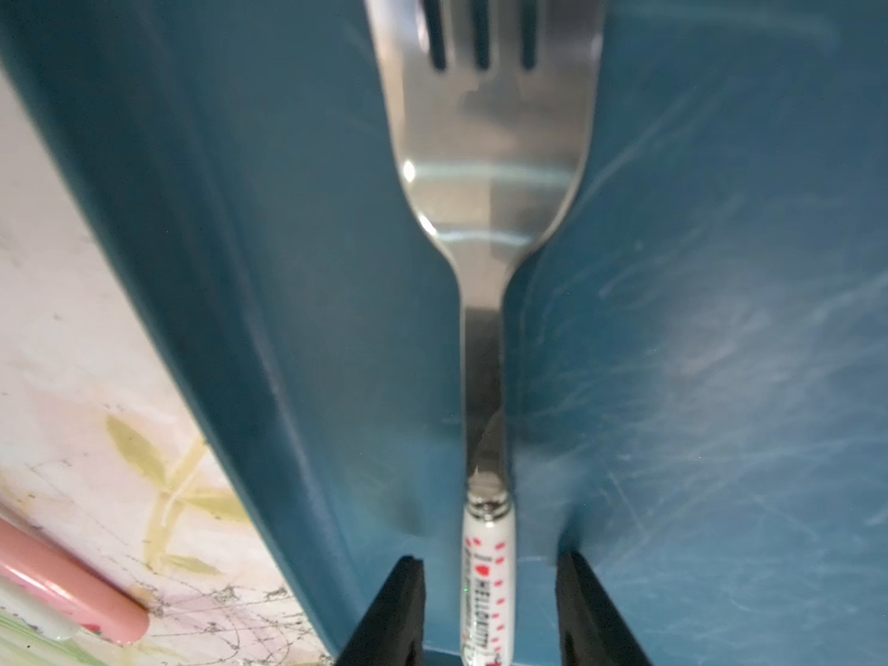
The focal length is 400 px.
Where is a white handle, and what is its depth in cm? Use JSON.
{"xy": [487, 537], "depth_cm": 8.2}
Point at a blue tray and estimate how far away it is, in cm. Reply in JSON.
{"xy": [791, 307], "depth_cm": 5.5}
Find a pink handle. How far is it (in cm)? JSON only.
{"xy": [40, 569], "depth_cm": 14.1}
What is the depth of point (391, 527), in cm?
10.5
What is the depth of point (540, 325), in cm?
6.3
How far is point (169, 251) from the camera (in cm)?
6.1
